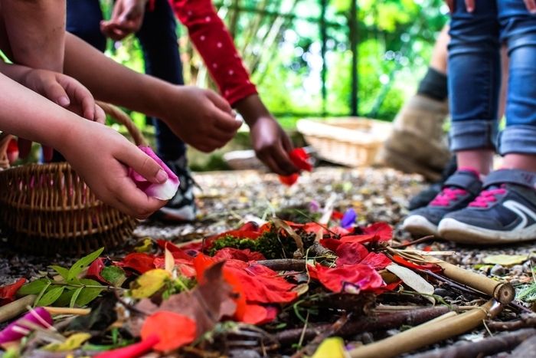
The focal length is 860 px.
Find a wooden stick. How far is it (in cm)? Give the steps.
Location: (366, 324)
Edge pixels: (277, 338), (447, 310)
Size in the image = sqrt((447 - 277)^2 + (338 - 310)^2) = 172 px
Actual size ≈ 17.4 cm
Depth = focal length * actual size / size in the image = 860 * 17.4 / 172 = 87.0 cm
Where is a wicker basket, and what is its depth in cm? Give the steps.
Location: (345, 139)
Edge pixels: (298, 130), (383, 142)
Size in the image = sqrt((383 - 298)^2 + (142 - 130)^2) = 86 px
Actual size ≈ 26.1 cm
Depth = focal length * actual size / size in the image = 860 * 26.1 / 86 = 261.0 cm
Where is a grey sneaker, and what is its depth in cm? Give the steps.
Location: (444, 202)
Edge pixels: (409, 231), (478, 174)
Size in the image = sqrt((478 - 409)^2 + (231 - 174)^2) = 89 px
Actual size ≈ 13.8 cm
Depth = focal length * actual size / size in the image = 860 * 13.8 / 89 = 133.3 cm
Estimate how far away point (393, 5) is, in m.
3.658
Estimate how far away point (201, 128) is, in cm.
122.1
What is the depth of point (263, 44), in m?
3.195
